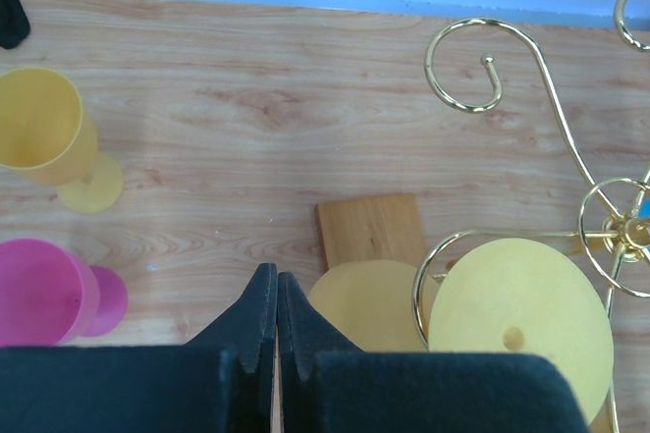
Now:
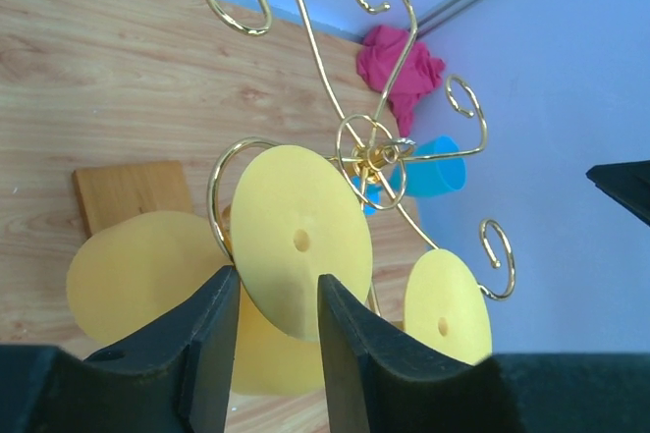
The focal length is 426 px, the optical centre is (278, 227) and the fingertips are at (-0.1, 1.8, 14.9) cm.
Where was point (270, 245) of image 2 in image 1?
[473, 340]
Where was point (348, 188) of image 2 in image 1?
[587, 277]
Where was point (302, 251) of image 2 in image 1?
[512, 349]
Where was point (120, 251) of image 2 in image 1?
[344, 294]
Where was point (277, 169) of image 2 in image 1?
[490, 265]
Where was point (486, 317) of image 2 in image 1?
out of view
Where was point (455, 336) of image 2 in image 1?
out of view
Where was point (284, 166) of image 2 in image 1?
[499, 262]
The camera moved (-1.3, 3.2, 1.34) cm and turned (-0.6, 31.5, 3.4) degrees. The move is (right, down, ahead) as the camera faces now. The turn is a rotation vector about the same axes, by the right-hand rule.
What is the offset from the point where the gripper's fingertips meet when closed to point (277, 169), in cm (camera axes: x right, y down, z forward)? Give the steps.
Match in image 1: (490, 265)
Lens distortion: small
Corrected for the turn = (490, 265) rotated by (0.6, -31.5, -3.4) degrees = (242, 252)
Shift in y = 252 - 169 = 83 px
Pixels from centre = 252 - 227 = 25 px
Depth = (focal length · move down - pixels from centre · move ahead) / shift = (426 · 3.2 - 25 · 1.34) / 83 = (1363.2 - 33.5) / 83 = 1329.7 / 83 = 16.0 cm
Right of the camera = (x - centre x) · depth / focal length = (277 - 278) · 16.0 / 426 = 0.0 cm
Down from the camera = (y - centre y) · depth / focal length = (169 - 227) · 16.0 / 426 = -2.2 cm
Offset = (right, down, depth) - fingertips = (0.0, -2.2, 16.0) - (-0.1, 1.8, 14.9) = (0.1, -4.0, 1.1) cm
Between the fingers? no
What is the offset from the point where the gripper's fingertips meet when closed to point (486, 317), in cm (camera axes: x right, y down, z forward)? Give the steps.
Match in image 1: out of view, so can't triangulate
Estimated depth ≈ 22.4 cm
Right of the camera ≈ 11.1 cm
Down from the camera ≈ 4.8 cm
Offset = (right, down, depth) - fingertips = (11.1, 4.8, 22.4) - (-0.1, 1.8, 14.9) = (11.2, 3.0, 7.5) cm
Between the fingers? no
